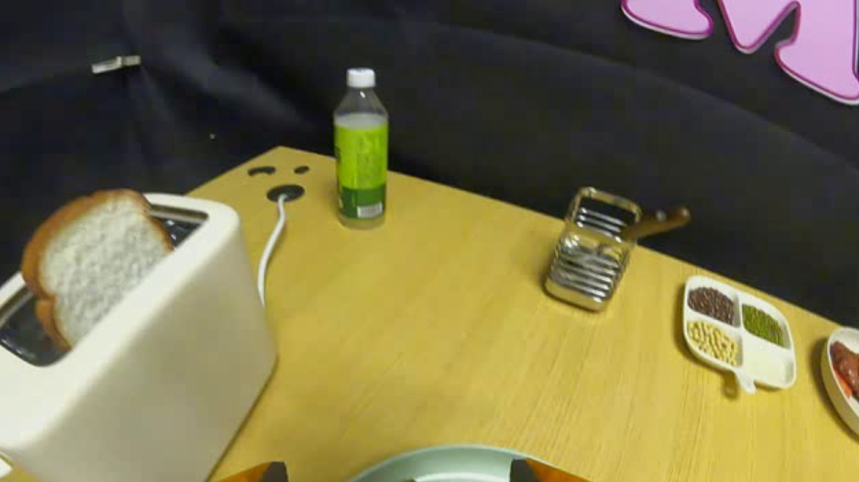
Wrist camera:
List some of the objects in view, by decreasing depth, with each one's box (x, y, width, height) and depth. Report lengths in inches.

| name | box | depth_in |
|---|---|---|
| green plastic bottle | [334, 67, 55, 161] | 18.3 |
| metal container | [544, 187, 99, 125] | 16.6 |
| white divided dish | [682, 275, 115, 118] | 14.4 |
| bread slice | [22, 190, 151, 159] | 7.5 |

